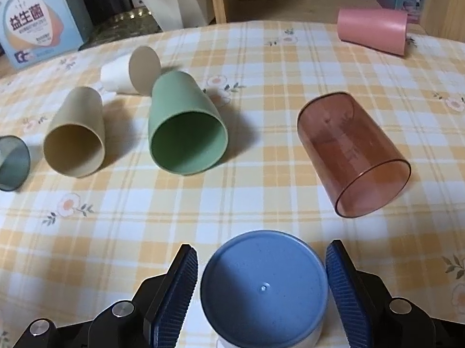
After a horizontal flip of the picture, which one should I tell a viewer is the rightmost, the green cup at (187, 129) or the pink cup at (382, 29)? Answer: the green cup
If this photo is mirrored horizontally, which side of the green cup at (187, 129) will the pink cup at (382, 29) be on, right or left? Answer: left
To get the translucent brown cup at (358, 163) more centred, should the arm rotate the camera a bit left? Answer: no
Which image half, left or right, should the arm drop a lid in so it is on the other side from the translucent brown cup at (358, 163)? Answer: left
